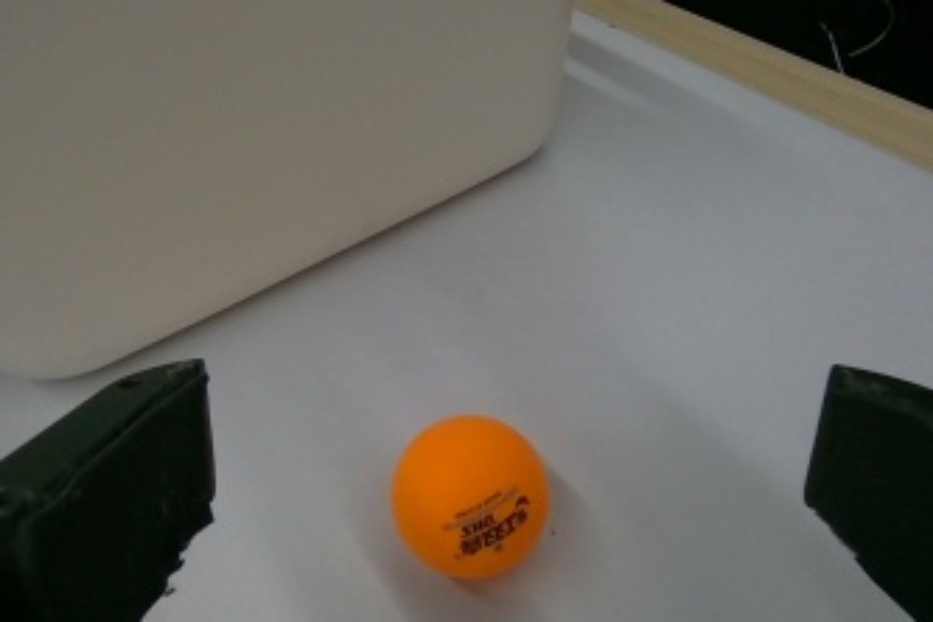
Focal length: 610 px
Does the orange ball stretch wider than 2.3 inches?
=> nope
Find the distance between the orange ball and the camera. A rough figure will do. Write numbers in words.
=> five inches
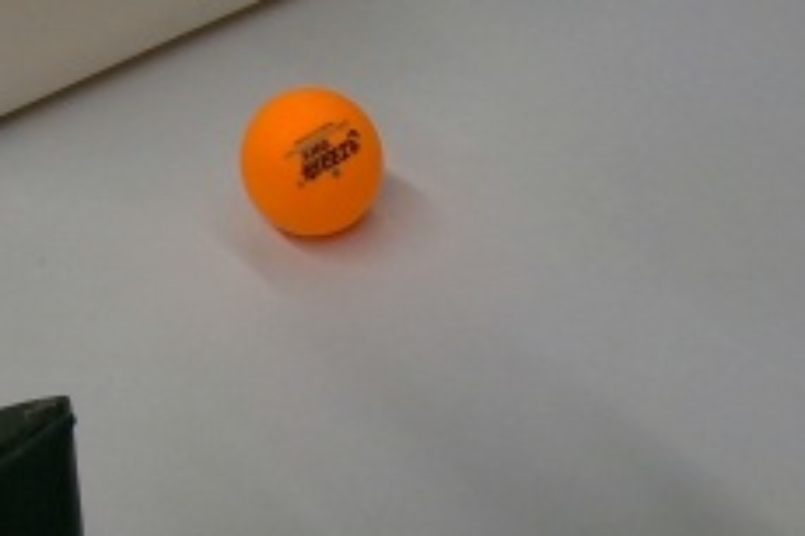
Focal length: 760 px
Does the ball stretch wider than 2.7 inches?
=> nope
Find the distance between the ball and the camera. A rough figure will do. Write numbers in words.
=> eight inches
